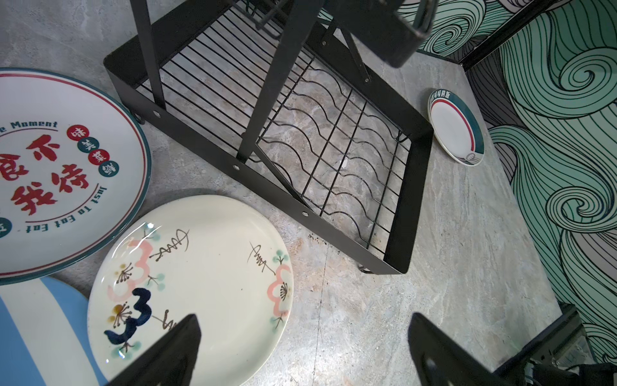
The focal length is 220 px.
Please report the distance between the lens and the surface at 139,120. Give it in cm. 26.8
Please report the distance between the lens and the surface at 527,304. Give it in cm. 49.3
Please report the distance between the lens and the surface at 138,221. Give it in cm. 23.0
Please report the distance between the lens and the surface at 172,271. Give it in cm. 24.3
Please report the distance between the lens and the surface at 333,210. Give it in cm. 34.8
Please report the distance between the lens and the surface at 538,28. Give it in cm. 58.9
